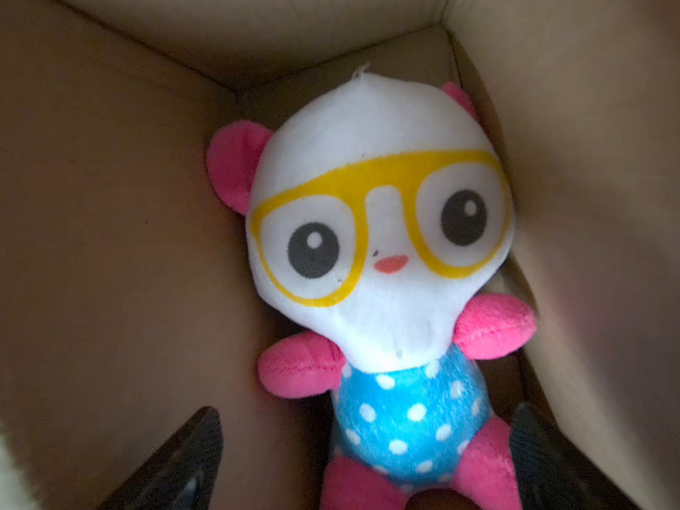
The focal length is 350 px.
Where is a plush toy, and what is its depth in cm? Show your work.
Position in the image: (372, 198)
Opposite edges: (336, 88), (434, 487)
Apparent span = √((434 − 336)² + (487 − 88)²) = 411 px
Real span ≈ 15.8 cm
Distance = focal length × real span ÷ apparent span = 350 × 15.8 ÷ 411 = 13.5 cm
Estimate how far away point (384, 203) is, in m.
0.13
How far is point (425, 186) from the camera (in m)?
0.13
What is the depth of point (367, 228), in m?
0.13
